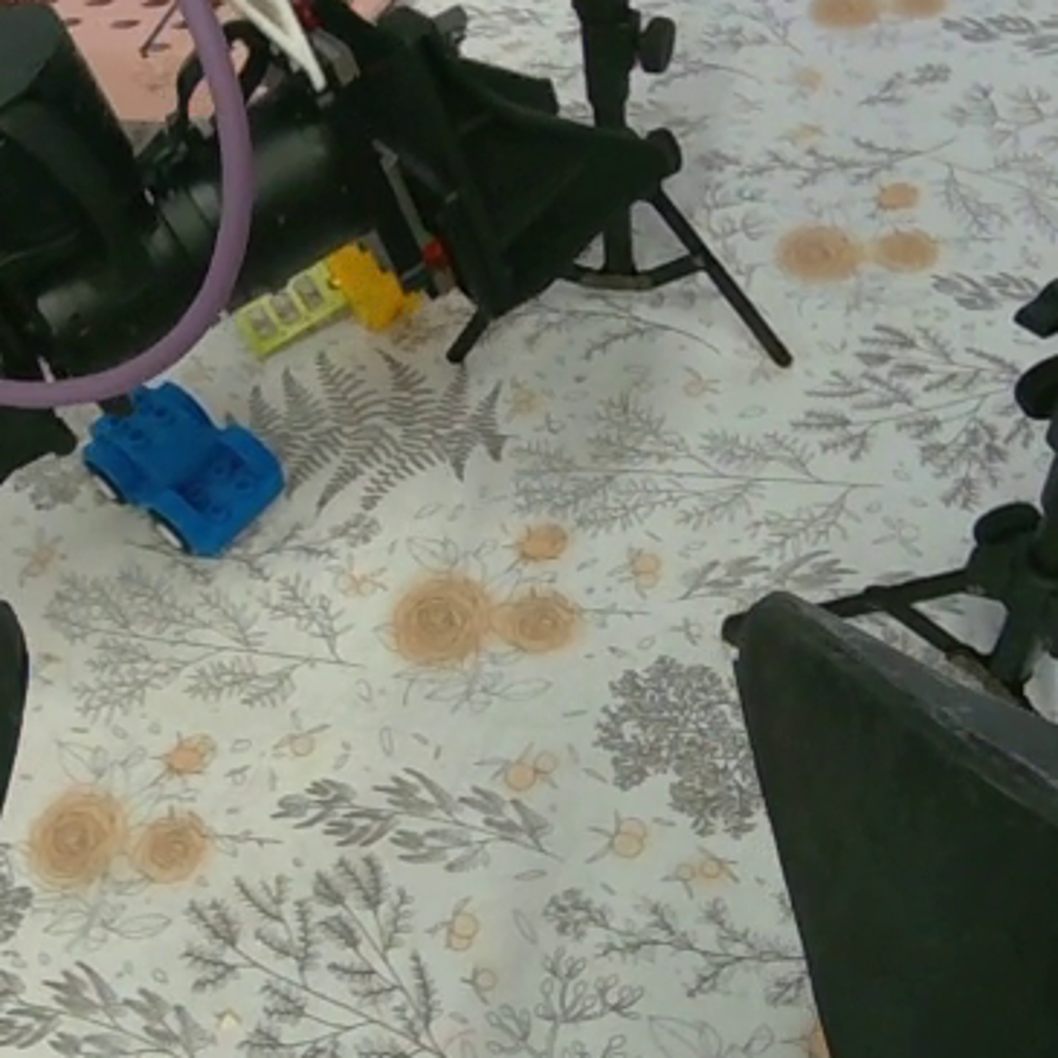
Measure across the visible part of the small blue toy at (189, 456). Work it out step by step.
Physical size ≈ 5.0 cm
Edges: (147, 512), (214, 424)
Size in the image = √((214 − 147)² + (512 − 424)²) = 111 px
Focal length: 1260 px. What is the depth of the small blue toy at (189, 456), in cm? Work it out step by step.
Depth = focal length × physical size / size in the image = 1260 × 5.0 / 111 = 56.8 cm
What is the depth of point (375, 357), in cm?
62.9
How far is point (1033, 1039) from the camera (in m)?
0.081
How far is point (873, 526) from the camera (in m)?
0.515
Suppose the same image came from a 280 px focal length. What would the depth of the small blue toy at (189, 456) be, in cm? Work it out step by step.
Depth = focal length × physical size / size in the image = 280 × 5.0 / 111 = 12.6 cm
